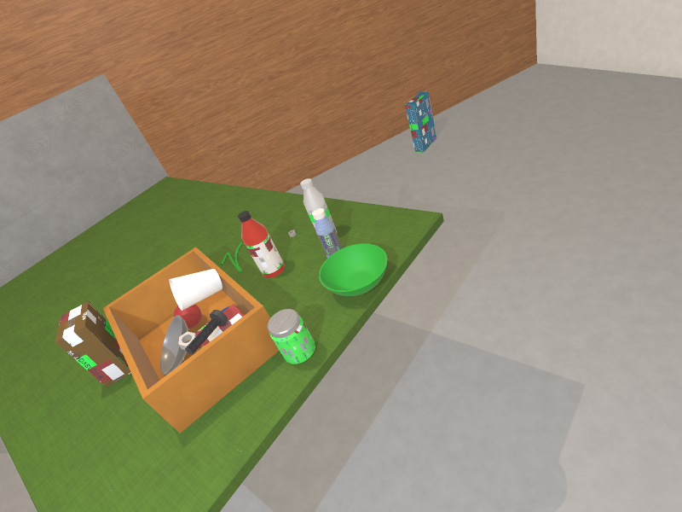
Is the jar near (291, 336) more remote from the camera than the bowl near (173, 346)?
No
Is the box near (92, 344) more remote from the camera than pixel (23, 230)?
No
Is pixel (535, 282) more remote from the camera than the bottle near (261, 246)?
Yes
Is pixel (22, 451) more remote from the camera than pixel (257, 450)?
Yes
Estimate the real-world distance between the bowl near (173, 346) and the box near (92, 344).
Approx. 6.4 inches
